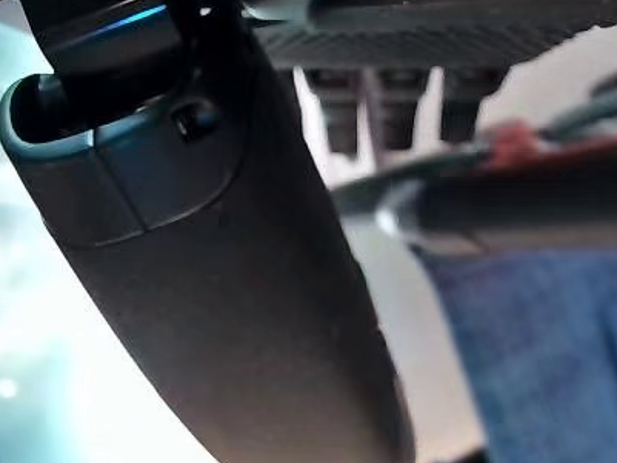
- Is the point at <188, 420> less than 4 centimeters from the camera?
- Nope.
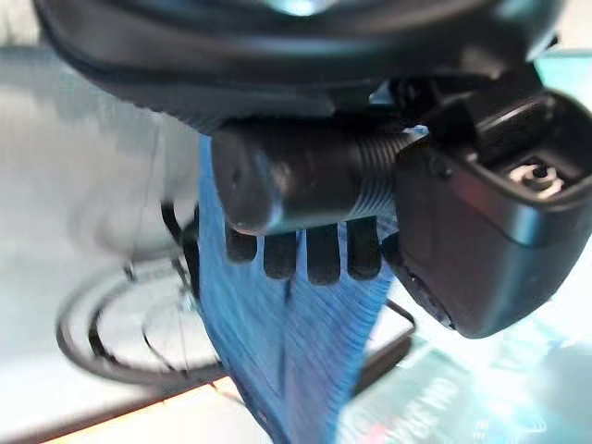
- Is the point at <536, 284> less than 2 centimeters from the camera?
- Nope.
